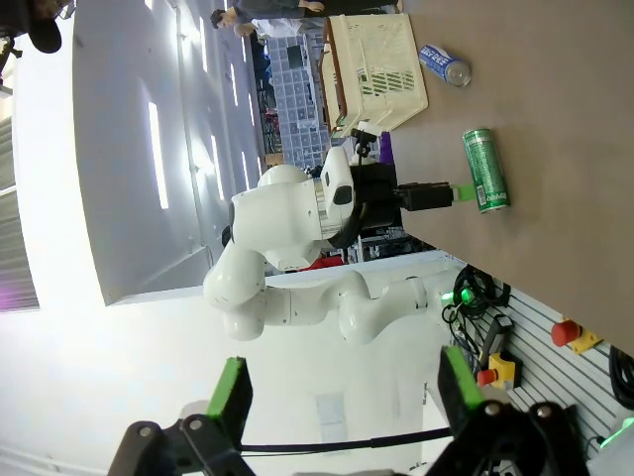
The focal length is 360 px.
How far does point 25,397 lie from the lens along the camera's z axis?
212.9 centimetres

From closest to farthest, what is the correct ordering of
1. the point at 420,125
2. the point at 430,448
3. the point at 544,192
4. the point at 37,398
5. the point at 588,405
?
the point at 544,192 → the point at 588,405 → the point at 420,125 → the point at 430,448 → the point at 37,398

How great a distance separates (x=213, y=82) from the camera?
5226mm

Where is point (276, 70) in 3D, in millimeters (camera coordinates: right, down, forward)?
(-840, -3706, 6907)

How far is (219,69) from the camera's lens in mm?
5572

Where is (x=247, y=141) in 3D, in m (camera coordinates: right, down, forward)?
(-1.514, -2.289, 7.466)

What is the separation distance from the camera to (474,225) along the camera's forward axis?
658 millimetres

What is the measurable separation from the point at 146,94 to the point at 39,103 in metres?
1.275

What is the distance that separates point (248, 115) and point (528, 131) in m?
7.889

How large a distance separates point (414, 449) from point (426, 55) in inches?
91.72

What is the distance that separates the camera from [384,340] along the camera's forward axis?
6.792 ft

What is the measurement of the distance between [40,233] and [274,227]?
7.499ft

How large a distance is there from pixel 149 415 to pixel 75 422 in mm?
787

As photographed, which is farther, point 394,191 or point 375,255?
point 375,255

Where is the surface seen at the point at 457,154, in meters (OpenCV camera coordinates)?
(0.287, -0.188, 0.676)

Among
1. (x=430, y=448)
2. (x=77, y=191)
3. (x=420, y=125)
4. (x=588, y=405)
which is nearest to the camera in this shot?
(x=588, y=405)

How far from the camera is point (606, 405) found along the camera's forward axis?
15.81 inches

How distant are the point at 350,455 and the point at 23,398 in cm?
276.1

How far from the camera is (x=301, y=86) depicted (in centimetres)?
705.0

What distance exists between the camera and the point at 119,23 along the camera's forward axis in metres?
2.257

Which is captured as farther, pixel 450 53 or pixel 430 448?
pixel 430 448

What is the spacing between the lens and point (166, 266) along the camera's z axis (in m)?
3.162

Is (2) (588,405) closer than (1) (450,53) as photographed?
Yes
